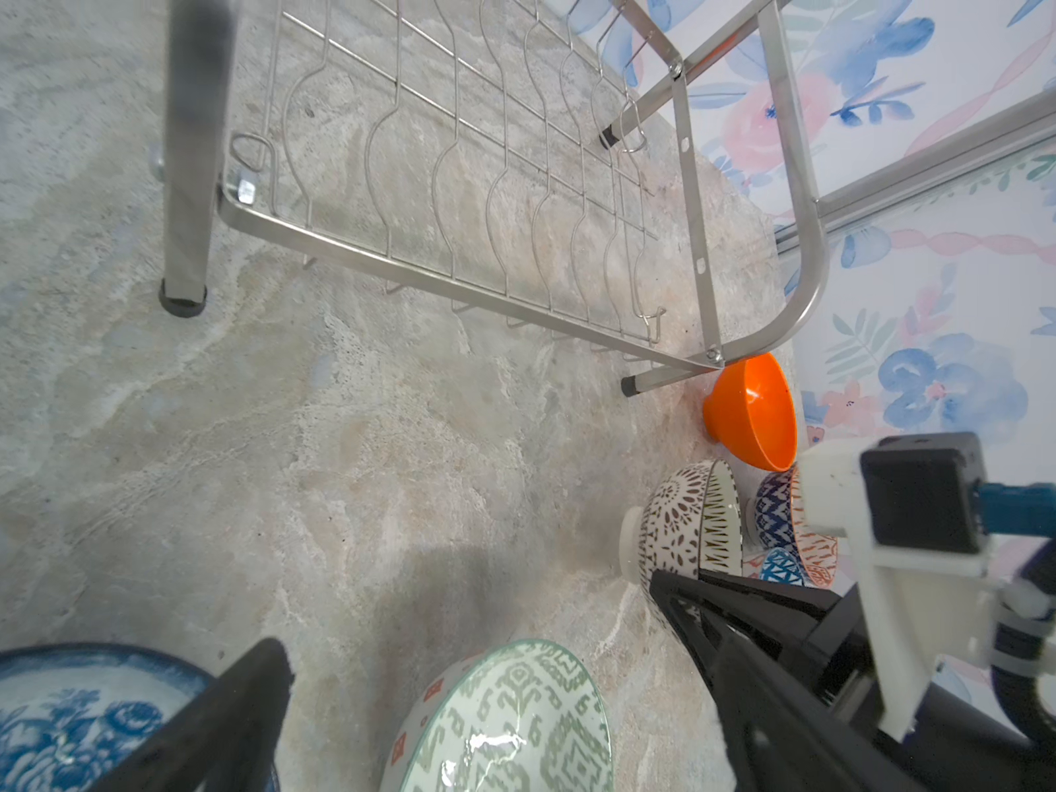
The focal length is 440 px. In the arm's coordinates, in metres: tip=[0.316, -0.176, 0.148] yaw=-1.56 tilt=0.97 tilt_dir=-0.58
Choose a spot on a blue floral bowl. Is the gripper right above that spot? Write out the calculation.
Blue floral bowl: at (27, 719)
Spot straight below the gripper: (314, 597)
Offset right in the picture ≈ -0.083 m
Offset up in the picture ≈ -0.025 m
Picture right, in the arm's axes = (cos(yaw), sin(yaw)) = (cos(-1.56), sin(-1.56)) = (0.011, -1.000)
Picture up, in the arm's axes = (-sin(yaw), cos(yaw)) = (1.000, 0.011)
Move = offset right × picture right + offset up × picture up = -0.083 × (0.011, -1.000) + (-0.025) × (1.000, 0.011) = (-0.026, 0.083) m
Goal = tip + move = (0.316, -0.176) + (-0.026, 0.083) = (0.290, -0.093) m
Distance to move = √((-0.026)² + 0.083²) = 0.087 m
Lined up (within 0.02 m)? 0.087 ≥ 0.02, so no
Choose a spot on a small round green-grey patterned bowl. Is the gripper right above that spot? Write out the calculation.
Small round green-grey patterned bowl: at (507, 724)
Spot straight below the gripper: (314, 597)
Offset right in the picture ≈ 0.075 m
Offset up in the picture ≈ -0.052 m
Picture right, in the arm's axes = (cos(yaw), sin(yaw)) = (cos(-1.56), sin(-1.56)) = (0.011, -1.000)
Picture up, in the arm's axes = (-sin(yaw), cos(yaw)) = (1.000, 0.011)
Move = offset right × picture right + offset up × picture up = 0.075 × (0.011, -1.000) + (-0.052) × (1.000, 0.011) = (-0.051, -0.076) m
Goal = tip + move = (0.316, -0.176) + (-0.051, -0.076) = (0.265, -0.252) m
Distance to move = √((-0.051)² + (-0.076)²) = 0.092 m
Lined up (within 0.02 m)? 0.092 ≥ 0.02, so no
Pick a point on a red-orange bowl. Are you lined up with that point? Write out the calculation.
Red-orange bowl: at (735, 397)
Spot straight below the gripper: (314, 597)
Offset right in the picture ≈ 0.340 m
Offset up in the picture ≈ 0.136 m
Picture right, in the arm's axes = (cos(yaw), sin(yaw)) = (cos(-1.56), sin(-1.56)) = (0.011, -1.000)
Picture up, in the arm's axes = (-sin(yaw), cos(yaw)) = (1.000, 0.011)
Move = offset right × picture right + offset up × picture up = 0.340 × (0.011, -1.000) + 0.136 × (1.000, 0.011) = (0.140, -0.339) m
Goal = tip + move = (0.316, -0.176) + (0.140, -0.339) = (0.456, -0.515) m
Distance to move = √(0.140² + (-0.339)²) = 0.367 m
Lined up (within 0.02 m)? 0.367 ≥ 0.02, so no
